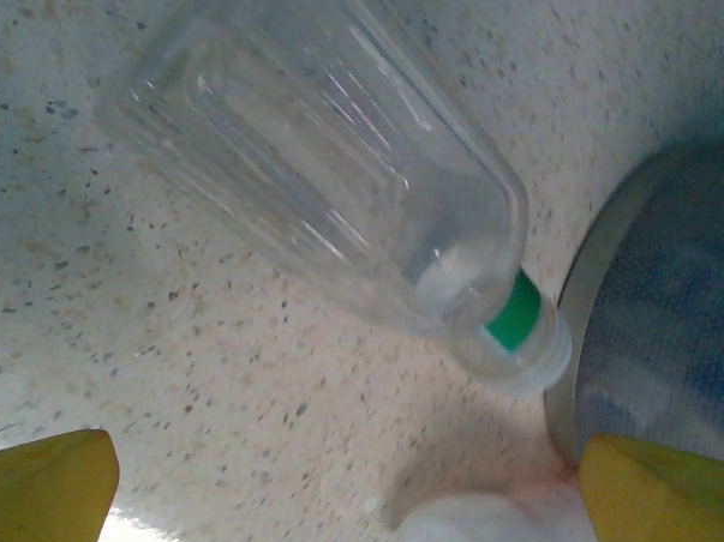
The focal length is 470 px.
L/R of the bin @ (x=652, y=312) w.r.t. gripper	Right.
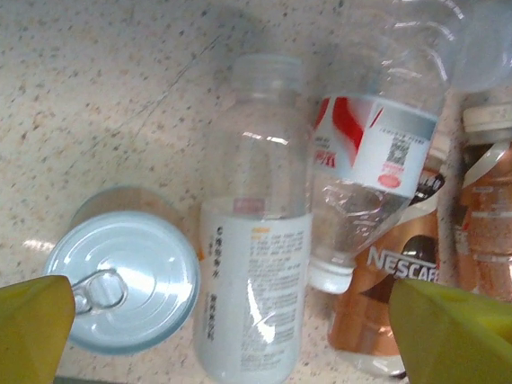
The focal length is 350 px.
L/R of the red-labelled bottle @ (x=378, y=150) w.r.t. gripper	Right.
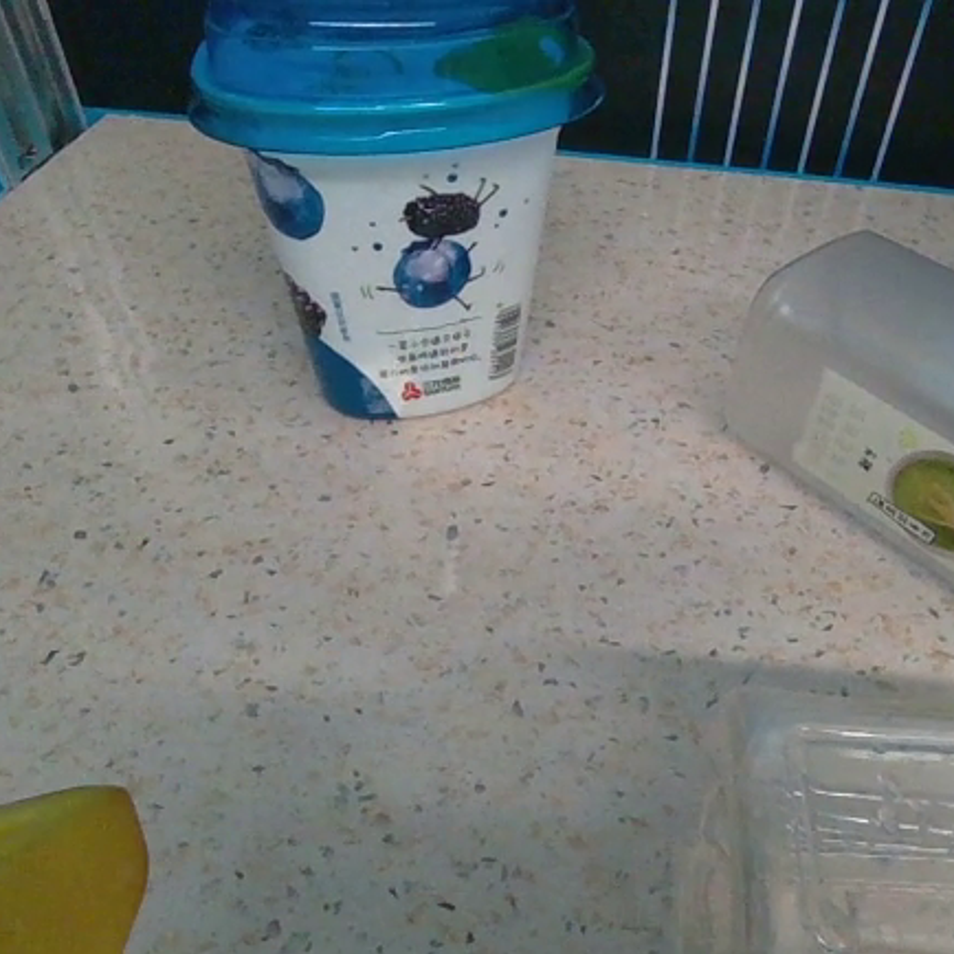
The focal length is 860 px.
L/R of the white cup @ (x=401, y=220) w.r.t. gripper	Left.
